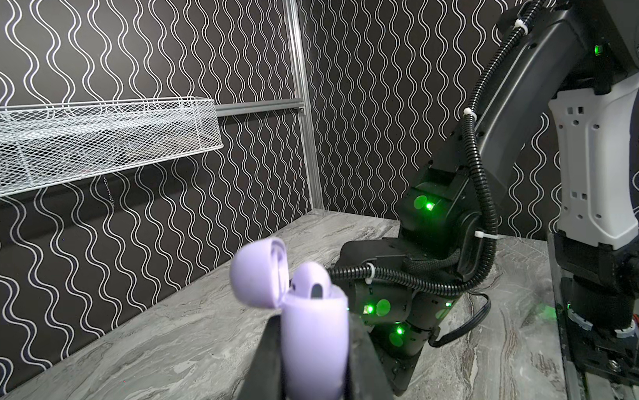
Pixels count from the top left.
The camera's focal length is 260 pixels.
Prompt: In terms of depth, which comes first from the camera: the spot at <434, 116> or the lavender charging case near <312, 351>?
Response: lavender charging case near <312, 351>

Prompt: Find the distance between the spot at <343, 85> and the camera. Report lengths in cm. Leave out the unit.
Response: 87.5

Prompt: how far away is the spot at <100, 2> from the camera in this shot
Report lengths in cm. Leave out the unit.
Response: 52.3

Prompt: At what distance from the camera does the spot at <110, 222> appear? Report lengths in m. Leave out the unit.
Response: 0.573

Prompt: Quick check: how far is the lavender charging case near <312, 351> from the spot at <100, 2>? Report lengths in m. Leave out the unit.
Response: 0.773

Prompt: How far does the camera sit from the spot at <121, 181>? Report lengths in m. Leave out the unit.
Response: 0.582

